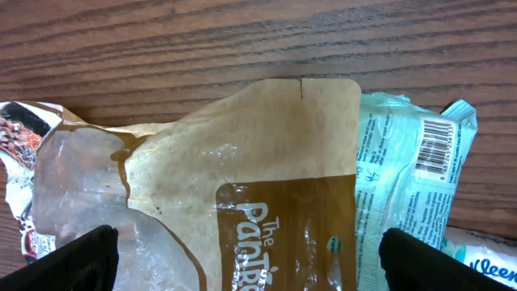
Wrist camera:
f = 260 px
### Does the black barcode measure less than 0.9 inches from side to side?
yes

